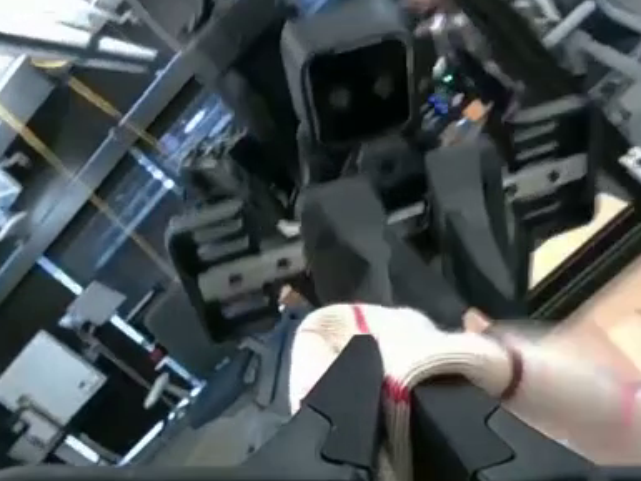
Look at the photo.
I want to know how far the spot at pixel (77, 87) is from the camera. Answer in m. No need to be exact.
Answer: 3.99 meters.
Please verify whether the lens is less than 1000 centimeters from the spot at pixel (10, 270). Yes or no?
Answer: Yes.
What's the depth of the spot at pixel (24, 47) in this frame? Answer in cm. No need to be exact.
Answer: 234 centimeters.
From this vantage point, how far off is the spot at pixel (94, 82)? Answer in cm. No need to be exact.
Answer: 399 centimeters.
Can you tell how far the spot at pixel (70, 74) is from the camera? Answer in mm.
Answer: 3970 millimeters.
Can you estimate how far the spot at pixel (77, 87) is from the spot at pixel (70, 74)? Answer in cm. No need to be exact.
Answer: 10 centimeters.
